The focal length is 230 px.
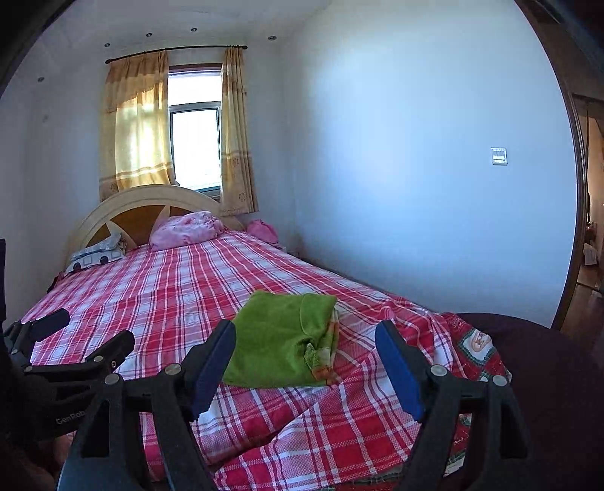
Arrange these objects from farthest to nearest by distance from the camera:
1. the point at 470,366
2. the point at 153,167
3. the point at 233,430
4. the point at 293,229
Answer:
the point at 293,229 > the point at 153,167 > the point at 470,366 > the point at 233,430

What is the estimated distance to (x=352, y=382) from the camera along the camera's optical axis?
1.020 feet

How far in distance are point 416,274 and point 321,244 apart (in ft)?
3.407

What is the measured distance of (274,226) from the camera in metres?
2.386

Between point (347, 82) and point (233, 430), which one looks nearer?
point (233, 430)

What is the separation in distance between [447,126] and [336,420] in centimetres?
131.9

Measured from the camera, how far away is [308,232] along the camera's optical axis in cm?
234.1

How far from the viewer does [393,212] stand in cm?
141.0

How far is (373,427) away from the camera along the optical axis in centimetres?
24.0

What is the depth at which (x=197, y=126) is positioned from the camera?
72.13 inches

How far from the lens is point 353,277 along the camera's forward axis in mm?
1910

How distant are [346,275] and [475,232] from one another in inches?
46.74

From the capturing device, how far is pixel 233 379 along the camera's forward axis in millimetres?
330

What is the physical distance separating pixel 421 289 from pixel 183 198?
1995mm

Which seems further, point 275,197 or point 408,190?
point 275,197

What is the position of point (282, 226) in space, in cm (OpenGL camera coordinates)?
(-22.2, 36.2, -243.7)

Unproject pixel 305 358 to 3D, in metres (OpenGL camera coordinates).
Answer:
(0.002, -0.147, -0.332)

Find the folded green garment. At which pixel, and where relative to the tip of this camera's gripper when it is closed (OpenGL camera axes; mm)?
[279, 344], offset (-43, -108, -257)
